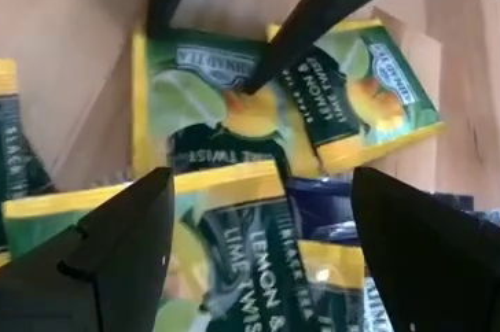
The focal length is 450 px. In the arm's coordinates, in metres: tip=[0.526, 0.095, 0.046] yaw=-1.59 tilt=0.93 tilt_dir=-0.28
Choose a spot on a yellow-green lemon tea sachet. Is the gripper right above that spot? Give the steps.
Yellow-green lemon tea sachet: at (235, 303)
Going straight down, the gripper lands at: (230, 216)
Gap right in the image: about 0.002 m
Gap up in the image: about -0.024 m
Image right, in the arm's axes = (cos(yaw), sin(yaw)) = (cos(-1.59), sin(-1.59)) = (-0.019, -1.000)
Image up, in the arm's axes = (-sin(yaw), cos(yaw)) = (1.000, -0.019)
Move = gap right * image right + gap up * image up = 0.002 * (-0.019, -1.000) + (-0.024) * (1.000, -0.019) = (-0.024, -0.002) m
Goal = tip + move = (0.526, 0.095) + (-0.024, -0.002) = (0.502, 0.093) m
Distance to move = sqrt((-0.024)^2 + (-0.002)^2) = 0.024 m
Lined up (within 0.02 m)? 0.024 >= 0.02, so no
